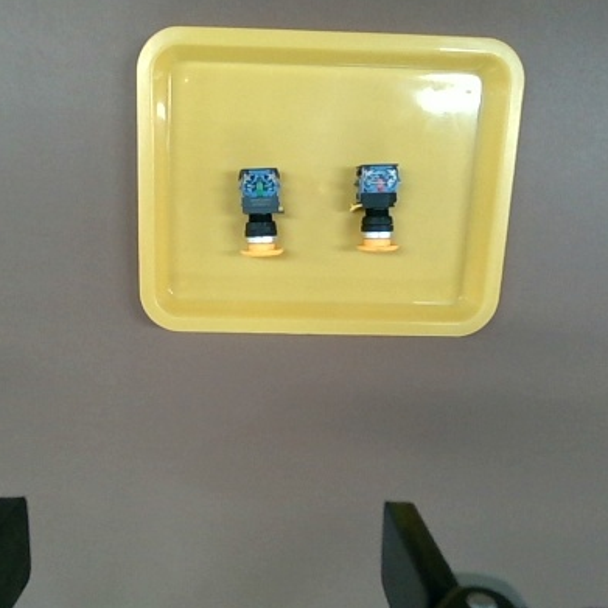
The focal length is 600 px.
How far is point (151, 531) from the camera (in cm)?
63.0
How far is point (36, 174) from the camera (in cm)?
54.9
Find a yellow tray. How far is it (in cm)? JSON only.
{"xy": [314, 106], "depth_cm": 54.3}
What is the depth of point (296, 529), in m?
0.633
